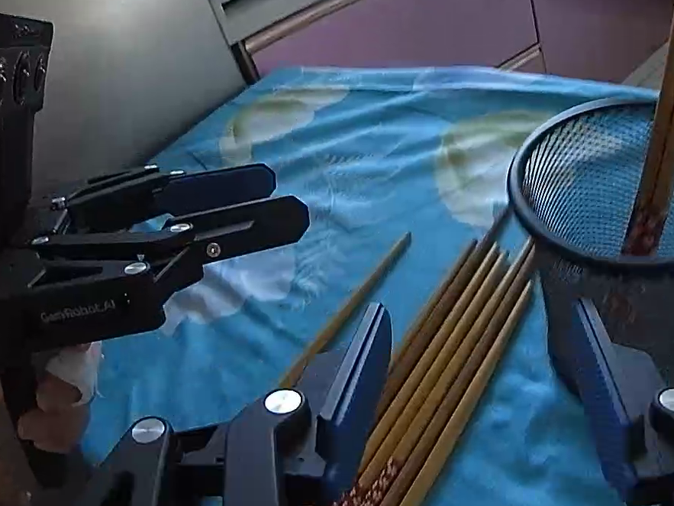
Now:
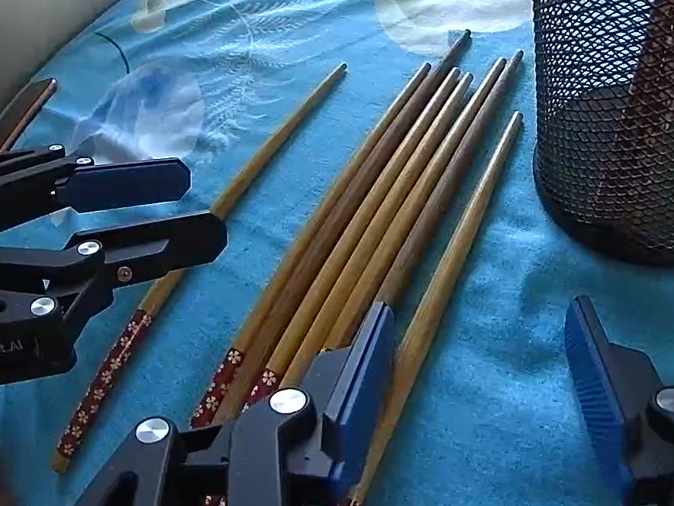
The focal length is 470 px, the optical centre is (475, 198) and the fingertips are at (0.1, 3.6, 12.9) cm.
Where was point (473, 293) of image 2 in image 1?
[492, 426]
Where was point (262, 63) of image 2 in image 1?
[343, 219]
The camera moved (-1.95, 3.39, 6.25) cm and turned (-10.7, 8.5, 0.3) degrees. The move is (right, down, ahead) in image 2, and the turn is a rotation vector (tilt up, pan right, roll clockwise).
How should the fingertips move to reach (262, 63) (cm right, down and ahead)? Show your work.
In image 1: (343, 219)
Lens distortion: too large to triangulate
Depth: about 23.7 cm
Right of the camera: about -12.0 cm
Down from the camera: about -7.6 cm
Offset = (right, down, depth) - fingertips = (-12.0, -7.6, 23.7) - (0.1, 3.6, 12.9) = (-12.1, -11.2, 10.8) cm
Between the fingers? no
